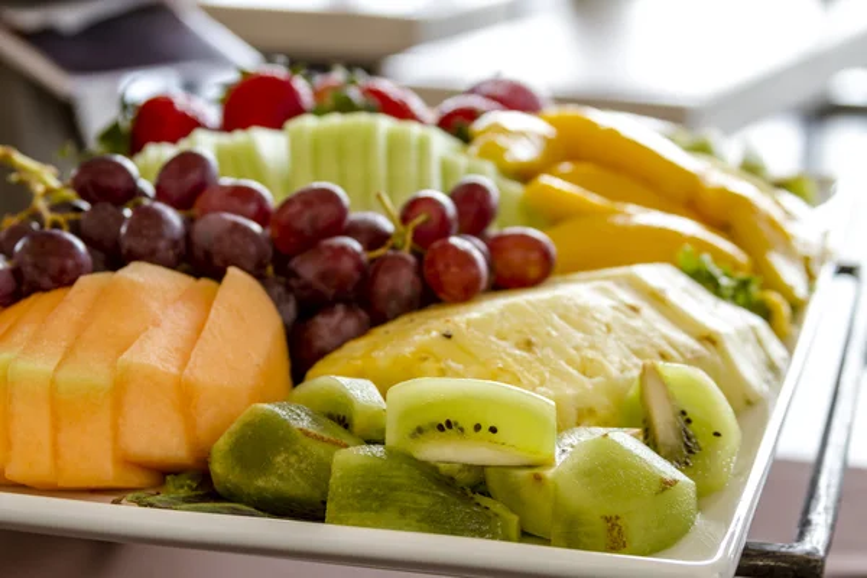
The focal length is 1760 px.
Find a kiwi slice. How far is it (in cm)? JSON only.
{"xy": [409, 497], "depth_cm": 41.4}
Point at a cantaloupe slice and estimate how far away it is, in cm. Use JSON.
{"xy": [96, 380], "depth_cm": 45.2}
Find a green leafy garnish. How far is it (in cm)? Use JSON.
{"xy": [723, 281], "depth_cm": 56.7}
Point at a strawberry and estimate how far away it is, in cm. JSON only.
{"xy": [156, 122], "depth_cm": 72.2}
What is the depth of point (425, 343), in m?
0.48
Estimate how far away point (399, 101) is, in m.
0.72
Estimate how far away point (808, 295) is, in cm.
60.7
